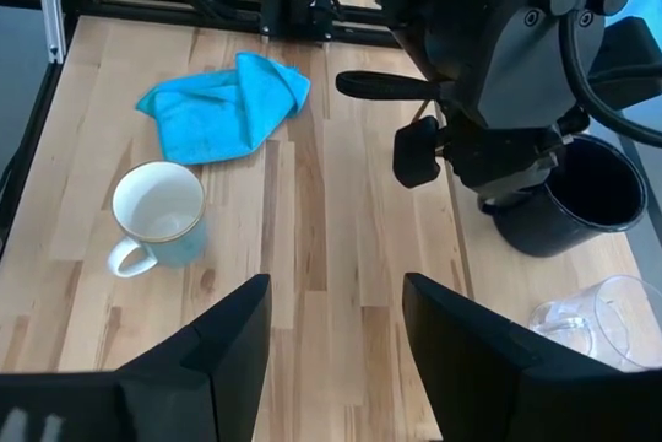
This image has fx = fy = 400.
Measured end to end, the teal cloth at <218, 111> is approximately 25 cm.
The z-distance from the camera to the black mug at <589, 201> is 40 cm.
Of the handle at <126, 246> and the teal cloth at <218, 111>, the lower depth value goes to the handle.
